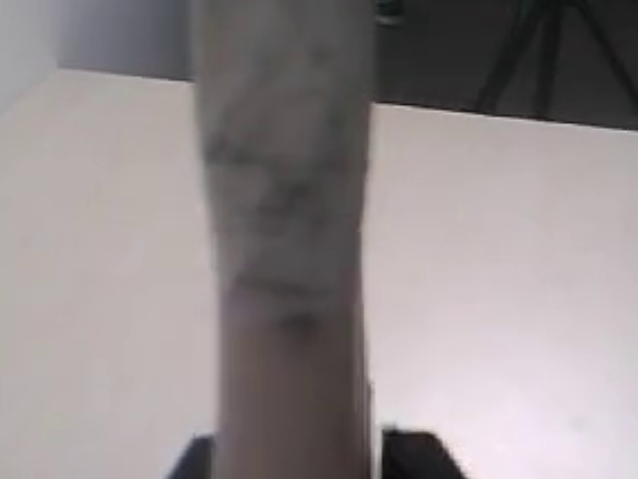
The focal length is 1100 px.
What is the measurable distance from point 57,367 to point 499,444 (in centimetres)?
22.9

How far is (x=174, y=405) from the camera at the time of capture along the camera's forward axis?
55.2cm

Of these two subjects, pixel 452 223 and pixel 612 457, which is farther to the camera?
pixel 452 223

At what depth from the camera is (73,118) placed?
0.899m

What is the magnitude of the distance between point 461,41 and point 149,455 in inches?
115.39

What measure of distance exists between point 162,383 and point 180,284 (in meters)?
0.102

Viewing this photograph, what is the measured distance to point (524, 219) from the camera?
76.9cm

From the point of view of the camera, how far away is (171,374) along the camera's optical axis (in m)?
0.576

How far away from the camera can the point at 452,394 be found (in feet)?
1.879

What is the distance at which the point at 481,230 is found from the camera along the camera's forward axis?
2.462 feet

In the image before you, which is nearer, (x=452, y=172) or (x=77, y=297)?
(x=77, y=297)

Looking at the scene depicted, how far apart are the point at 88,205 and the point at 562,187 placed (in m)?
0.344

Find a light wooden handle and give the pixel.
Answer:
(279, 178)

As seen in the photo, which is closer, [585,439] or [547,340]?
[585,439]

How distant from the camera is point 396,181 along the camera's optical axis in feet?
2.677

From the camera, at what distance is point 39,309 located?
0.628 metres

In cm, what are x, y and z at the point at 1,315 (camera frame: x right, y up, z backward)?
(-17.8, -4.3, -61.8)

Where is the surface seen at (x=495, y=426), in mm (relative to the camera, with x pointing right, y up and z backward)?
(87, -92, -551)
